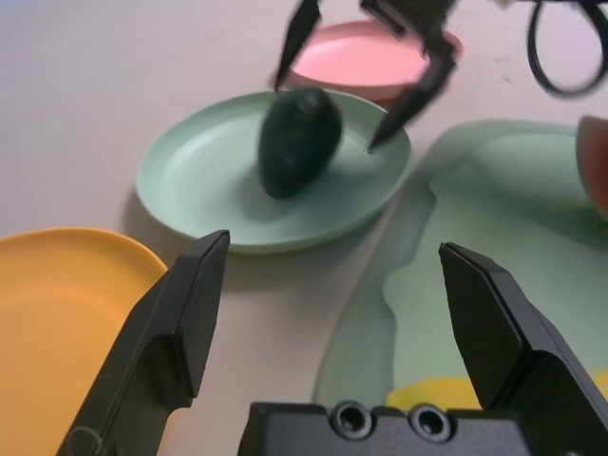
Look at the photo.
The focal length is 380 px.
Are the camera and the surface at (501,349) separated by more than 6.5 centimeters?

Yes.

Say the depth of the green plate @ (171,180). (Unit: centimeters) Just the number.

27.6

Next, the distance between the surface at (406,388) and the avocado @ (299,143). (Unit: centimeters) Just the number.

15.1

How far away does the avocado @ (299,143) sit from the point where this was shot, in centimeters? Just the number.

23.7

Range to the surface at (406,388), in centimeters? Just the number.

16.6

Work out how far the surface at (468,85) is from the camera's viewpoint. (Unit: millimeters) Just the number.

356

